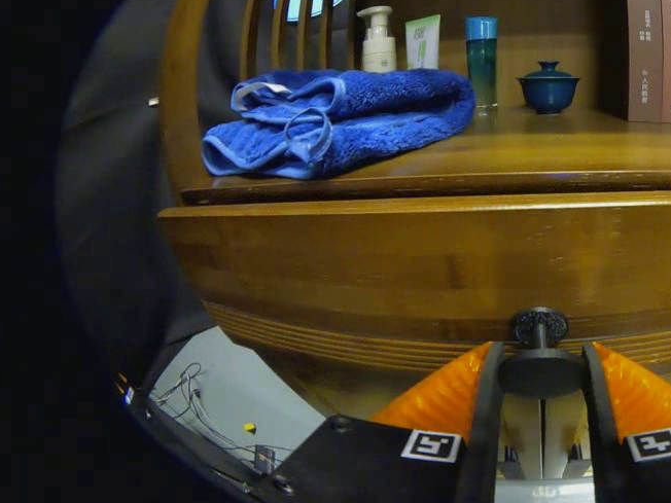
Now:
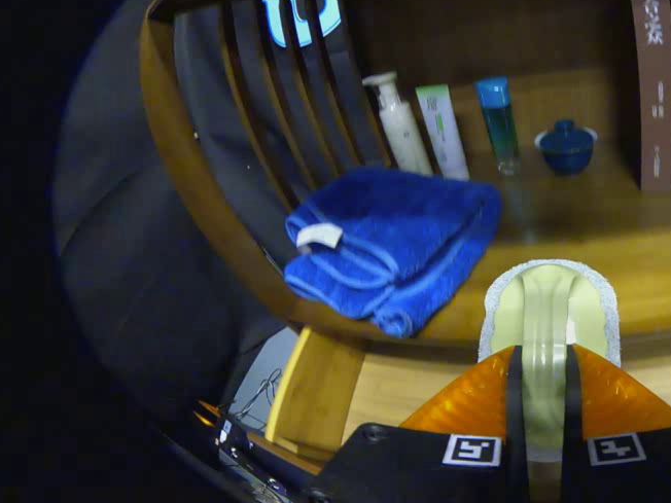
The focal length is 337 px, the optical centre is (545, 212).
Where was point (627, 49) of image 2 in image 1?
[610, 21]
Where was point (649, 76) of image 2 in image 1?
[637, 7]
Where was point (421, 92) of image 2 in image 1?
[411, 25]
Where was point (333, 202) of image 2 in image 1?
[294, 79]
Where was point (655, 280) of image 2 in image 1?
[667, 150]
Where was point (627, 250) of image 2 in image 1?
[624, 138]
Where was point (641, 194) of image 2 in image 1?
[628, 124]
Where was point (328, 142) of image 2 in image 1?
[307, 55]
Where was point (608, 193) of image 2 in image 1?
[592, 120]
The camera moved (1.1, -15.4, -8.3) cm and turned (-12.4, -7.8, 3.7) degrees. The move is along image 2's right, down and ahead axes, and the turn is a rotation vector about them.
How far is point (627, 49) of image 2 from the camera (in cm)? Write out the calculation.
Same point in image 1: (610, 21)
Lens distortion: too large to triangulate
Estimated depth ~ 40.4 cm
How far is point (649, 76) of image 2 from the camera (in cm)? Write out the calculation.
Same point in image 1: (637, 7)
Lens distortion: too large to triangulate
Estimated depth ~ 28.2 cm
